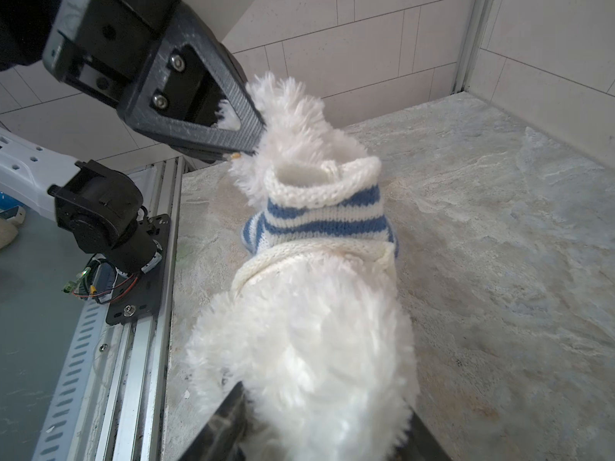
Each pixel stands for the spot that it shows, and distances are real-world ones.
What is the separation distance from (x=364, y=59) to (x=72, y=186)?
60.7 cm

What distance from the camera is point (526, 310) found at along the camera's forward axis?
0.293m

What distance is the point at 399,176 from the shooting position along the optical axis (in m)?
0.483

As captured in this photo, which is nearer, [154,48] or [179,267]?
[154,48]

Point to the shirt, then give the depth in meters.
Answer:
(322, 217), 0.116 meters

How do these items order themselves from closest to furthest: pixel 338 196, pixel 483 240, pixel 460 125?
pixel 338 196 → pixel 483 240 → pixel 460 125

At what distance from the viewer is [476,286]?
1.054 feet

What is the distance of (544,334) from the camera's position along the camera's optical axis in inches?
10.80

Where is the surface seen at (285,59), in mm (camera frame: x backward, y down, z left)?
(-587, -344, 48)

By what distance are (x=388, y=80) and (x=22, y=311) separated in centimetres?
83.9

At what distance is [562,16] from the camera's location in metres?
0.476

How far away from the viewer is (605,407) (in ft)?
0.743

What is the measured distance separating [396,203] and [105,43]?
39.4cm

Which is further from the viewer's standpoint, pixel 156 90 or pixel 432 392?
pixel 432 392

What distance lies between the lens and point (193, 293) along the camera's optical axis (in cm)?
37.7

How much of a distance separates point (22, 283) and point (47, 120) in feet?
1.037

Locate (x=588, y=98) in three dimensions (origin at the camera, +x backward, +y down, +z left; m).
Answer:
(-0.459, -0.211, -0.481)

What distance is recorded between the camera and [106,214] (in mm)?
317
